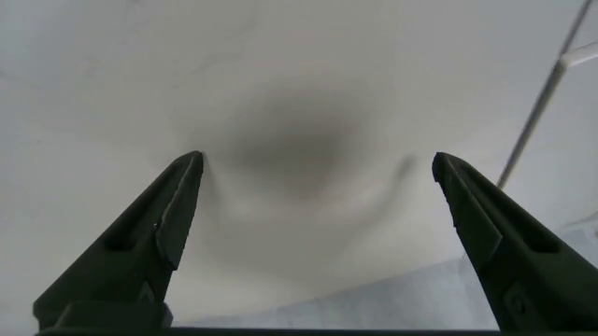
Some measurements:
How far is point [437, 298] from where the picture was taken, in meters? 0.571 m.
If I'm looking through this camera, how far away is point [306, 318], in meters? 0.653 m.
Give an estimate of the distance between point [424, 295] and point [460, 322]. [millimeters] 70 mm.
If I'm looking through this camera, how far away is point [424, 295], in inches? 22.9 in.
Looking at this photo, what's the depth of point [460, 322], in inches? 21.4 in.
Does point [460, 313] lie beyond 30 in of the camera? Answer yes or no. No.
